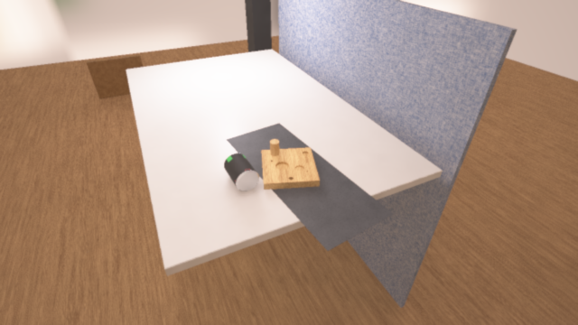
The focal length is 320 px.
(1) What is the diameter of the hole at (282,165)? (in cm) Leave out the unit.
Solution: 4.3
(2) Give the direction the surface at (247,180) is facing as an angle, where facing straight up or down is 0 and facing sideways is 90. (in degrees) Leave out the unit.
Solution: 90
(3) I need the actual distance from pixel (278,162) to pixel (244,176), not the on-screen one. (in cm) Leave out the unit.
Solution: 15.8
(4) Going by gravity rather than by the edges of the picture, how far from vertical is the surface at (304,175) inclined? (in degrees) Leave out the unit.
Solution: 89
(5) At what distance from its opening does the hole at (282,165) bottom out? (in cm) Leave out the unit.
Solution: 0.9
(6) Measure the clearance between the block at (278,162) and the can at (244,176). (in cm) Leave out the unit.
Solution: 1.3
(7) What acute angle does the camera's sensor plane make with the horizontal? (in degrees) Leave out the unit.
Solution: 54
